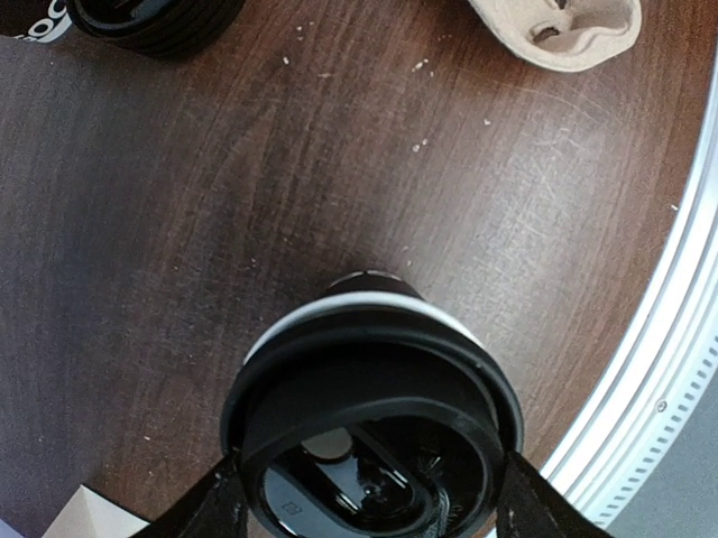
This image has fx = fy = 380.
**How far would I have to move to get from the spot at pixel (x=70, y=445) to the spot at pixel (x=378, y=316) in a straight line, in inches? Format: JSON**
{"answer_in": 14}

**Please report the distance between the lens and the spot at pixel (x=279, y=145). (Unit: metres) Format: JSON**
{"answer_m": 0.20}

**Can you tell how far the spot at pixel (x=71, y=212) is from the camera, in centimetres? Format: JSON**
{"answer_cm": 20}

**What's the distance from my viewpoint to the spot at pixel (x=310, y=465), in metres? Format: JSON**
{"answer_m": 0.09}

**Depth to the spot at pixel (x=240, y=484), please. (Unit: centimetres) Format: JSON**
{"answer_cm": 8}

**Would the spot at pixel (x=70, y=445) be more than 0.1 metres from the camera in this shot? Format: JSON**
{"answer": true}

